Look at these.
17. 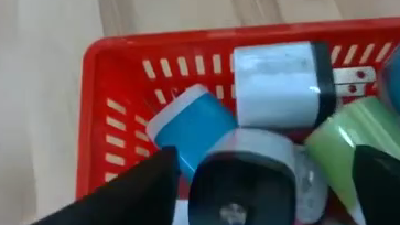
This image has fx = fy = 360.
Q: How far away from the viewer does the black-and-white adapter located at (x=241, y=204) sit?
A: Roughly 9.1 cm
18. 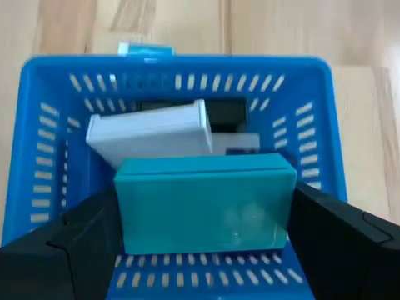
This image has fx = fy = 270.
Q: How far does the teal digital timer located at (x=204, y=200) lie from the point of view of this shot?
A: Roughly 9.5 cm
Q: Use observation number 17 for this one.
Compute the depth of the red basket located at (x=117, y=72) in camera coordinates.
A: Roughly 13.7 cm
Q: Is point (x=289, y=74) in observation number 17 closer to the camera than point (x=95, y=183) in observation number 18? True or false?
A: True
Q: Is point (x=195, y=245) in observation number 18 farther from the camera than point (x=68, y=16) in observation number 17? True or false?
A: False
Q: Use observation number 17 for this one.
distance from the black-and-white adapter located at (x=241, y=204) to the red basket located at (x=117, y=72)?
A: Roughly 7.3 cm
